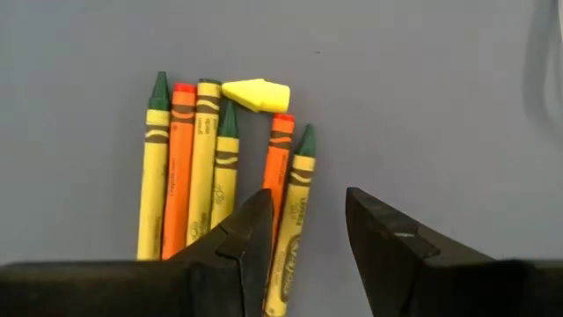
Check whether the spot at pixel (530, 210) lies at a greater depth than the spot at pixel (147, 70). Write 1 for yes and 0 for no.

1

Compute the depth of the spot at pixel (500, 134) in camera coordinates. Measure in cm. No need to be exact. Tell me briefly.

It's about 14 cm away.

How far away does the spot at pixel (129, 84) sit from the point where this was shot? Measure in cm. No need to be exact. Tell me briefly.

It's 11 cm away.

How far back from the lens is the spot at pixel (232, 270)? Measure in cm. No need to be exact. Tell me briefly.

About 6 cm from the camera.

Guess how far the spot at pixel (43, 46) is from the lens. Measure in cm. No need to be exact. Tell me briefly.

Looks like 10 cm.

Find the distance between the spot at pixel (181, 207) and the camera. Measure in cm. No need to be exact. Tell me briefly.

11 cm from the camera.

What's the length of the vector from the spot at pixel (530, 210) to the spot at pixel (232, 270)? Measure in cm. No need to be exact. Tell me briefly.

I get 16 cm.

